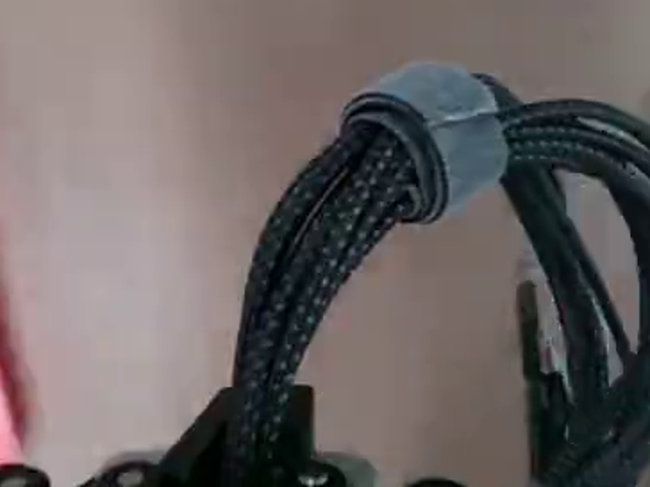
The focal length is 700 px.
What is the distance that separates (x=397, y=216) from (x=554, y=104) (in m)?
0.04

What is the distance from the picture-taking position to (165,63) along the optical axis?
37.9cm

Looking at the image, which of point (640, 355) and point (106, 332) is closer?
point (640, 355)

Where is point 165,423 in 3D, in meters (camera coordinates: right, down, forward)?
(-0.099, 0.111, 0.431)

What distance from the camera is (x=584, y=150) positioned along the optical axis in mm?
144

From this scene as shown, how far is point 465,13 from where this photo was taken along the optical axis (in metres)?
0.40

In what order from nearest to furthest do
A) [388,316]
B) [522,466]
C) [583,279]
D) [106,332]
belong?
[583,279] < [106,332] < [388,316] < [522,466]

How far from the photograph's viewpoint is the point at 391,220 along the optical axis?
133 millimetres

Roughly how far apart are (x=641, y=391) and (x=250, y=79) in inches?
11.02

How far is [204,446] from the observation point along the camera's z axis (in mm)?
123

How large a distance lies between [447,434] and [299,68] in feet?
0.84

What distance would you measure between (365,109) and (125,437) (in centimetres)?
35.4

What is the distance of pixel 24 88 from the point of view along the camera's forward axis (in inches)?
14.54

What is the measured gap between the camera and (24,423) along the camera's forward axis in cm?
41.6

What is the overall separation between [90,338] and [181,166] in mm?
116

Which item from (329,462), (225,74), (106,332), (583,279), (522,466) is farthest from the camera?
(522,466)

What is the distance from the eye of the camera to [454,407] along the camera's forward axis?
46.2 cm

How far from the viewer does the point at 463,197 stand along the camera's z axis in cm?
13.4

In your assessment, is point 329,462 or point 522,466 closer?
point 329,462

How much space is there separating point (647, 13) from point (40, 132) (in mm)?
366

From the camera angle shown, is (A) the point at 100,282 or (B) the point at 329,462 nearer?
(B) the point at 329,462

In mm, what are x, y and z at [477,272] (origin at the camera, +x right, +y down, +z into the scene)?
(95, 17, 442)

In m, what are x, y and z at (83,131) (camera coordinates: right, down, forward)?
(-0.136, -0.063, 0.380)
